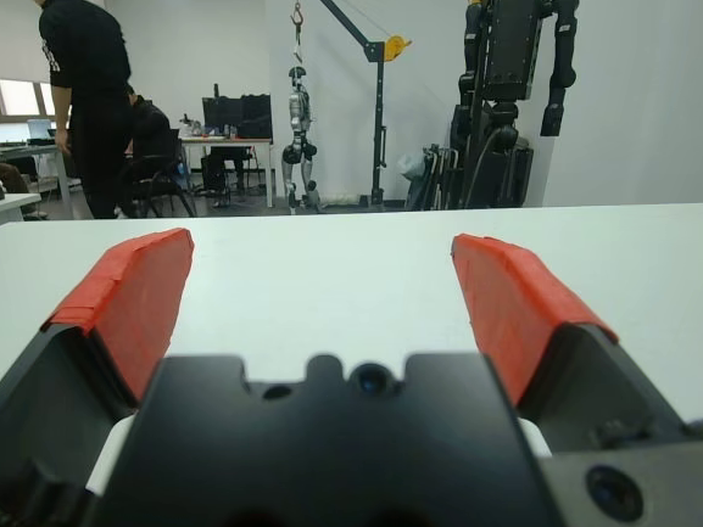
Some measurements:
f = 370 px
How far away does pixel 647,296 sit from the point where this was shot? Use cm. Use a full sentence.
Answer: The distance between the lens and pixel 647,296 is 37.9 cm.
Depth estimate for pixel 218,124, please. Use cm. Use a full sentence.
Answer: The estimated depth of pixel 218,124 from the camera is 391.7 cm.
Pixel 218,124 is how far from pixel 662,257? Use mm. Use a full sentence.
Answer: From pixel 662,257 to pixel 218,124 it is 4160 mm.
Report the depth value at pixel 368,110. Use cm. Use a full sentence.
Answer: The z-distance from the camera to pixel 368,110 is 350.9 cm.
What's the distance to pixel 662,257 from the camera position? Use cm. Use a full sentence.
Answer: Measured from the camera, pixel 662,257 is 49.5 cm away.
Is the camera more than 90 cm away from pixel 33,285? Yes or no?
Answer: no
